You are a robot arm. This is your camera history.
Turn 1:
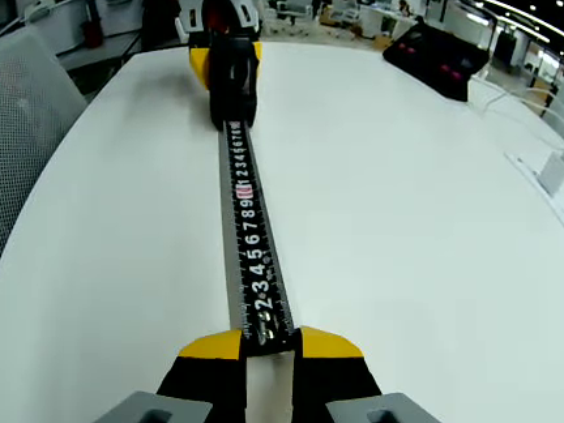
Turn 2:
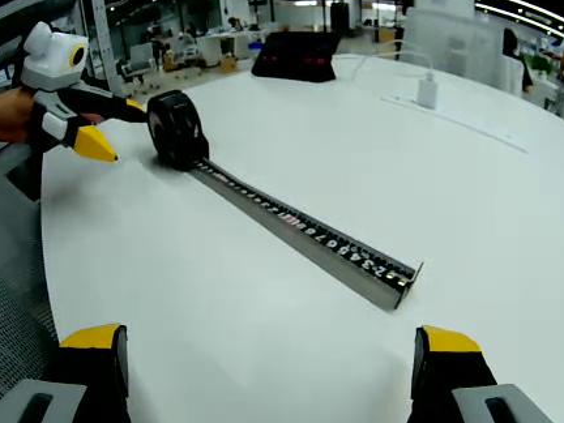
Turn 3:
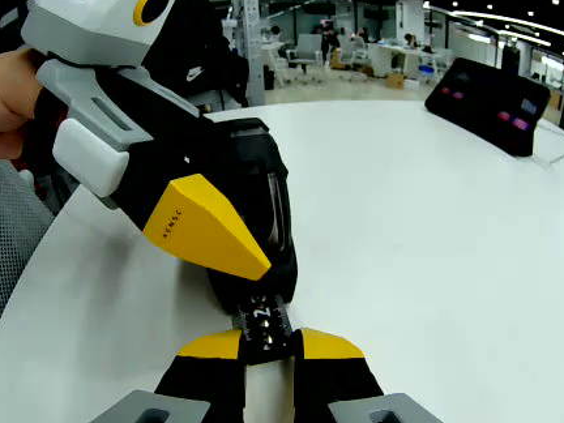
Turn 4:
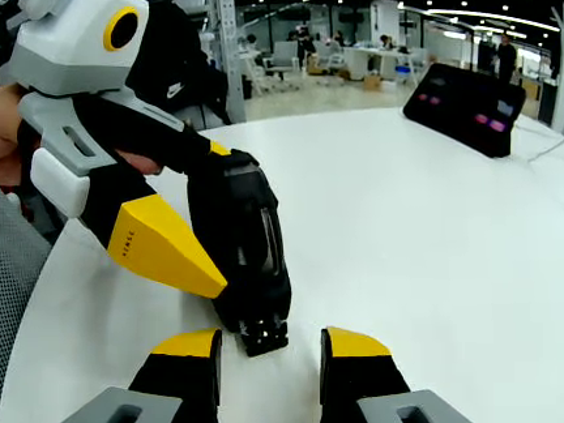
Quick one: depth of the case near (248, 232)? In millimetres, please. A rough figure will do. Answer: The depth is 141 mm.
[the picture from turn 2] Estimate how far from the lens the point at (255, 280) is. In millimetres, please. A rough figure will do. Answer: Maybe 180 mm.
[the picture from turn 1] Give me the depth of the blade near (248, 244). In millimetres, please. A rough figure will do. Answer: Looks like 161 mm.
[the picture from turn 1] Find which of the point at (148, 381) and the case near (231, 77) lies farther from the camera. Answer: The case near (231, 77) is farther.
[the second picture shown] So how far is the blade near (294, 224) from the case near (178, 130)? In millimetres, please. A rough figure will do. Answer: approx 171 mm
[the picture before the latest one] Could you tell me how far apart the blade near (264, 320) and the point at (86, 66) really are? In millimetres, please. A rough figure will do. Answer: Close to 150 mm.
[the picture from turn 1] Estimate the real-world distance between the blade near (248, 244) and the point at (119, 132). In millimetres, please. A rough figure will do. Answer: 209 mm or so.
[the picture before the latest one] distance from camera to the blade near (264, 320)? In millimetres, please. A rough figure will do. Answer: About 127 mm from the camera.
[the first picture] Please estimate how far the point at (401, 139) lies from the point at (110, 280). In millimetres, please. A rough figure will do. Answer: It's about 312 mm.
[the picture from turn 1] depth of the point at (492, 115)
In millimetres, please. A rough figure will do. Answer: Its depth is about 428 mm.
